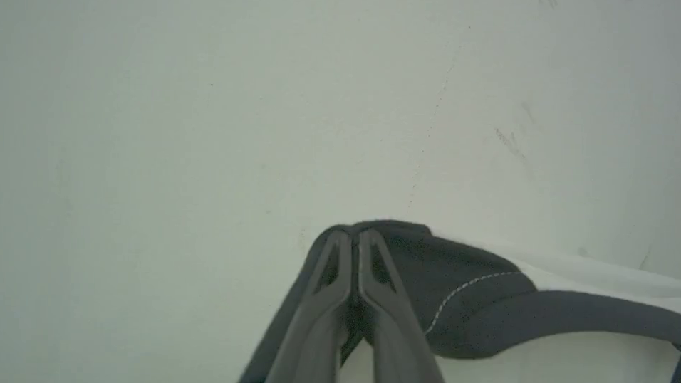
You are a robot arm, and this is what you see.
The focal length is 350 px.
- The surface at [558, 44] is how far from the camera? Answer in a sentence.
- The depth of the surface at [558, 44] is 0.310 metres.
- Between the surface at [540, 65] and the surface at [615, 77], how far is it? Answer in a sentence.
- The vector from the surface at [615, 77] to the surface at [540, 65] has a length of 0.072 metres.
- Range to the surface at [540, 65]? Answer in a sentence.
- From where the picture was taken, the surface at [540, 65] is about 0.317 metres away.
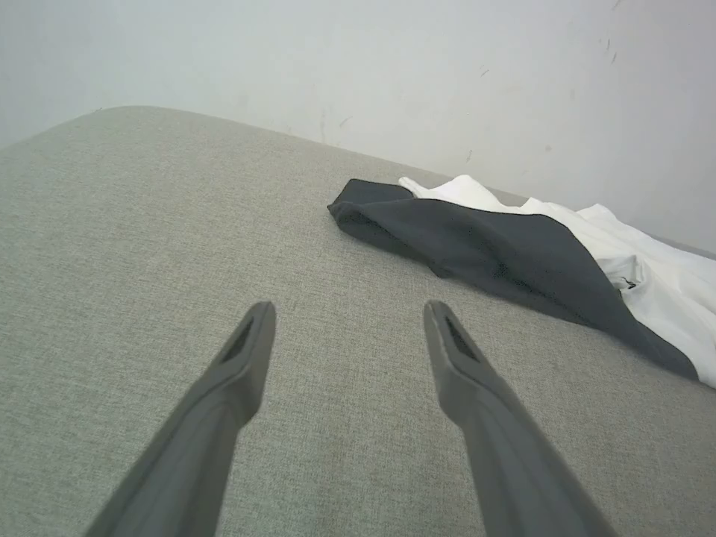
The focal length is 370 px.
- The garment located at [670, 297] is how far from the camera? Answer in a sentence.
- The depth of the garment located at [670, 297] is 0.272 metres.
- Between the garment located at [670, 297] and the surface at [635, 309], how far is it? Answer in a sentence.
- The vector from the surface at [635, 309] to the garment located at [670, 297] has a length of 0.025 metres.
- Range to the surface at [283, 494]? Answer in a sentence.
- From where the picture was taken, the surface at [283, 494] is about 0.171 metres away.
